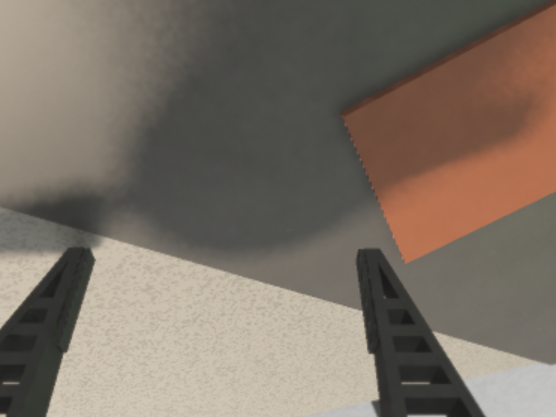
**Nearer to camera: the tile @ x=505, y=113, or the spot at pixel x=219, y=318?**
tile @ x=505, y=113

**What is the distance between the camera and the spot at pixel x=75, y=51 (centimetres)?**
10.1

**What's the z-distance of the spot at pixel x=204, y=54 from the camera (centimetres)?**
10.9

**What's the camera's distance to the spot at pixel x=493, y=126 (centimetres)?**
15.2

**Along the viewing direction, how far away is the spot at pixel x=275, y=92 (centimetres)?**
12.2

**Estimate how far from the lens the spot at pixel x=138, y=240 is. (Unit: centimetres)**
14.8

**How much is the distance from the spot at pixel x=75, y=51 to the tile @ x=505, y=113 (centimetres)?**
12.3

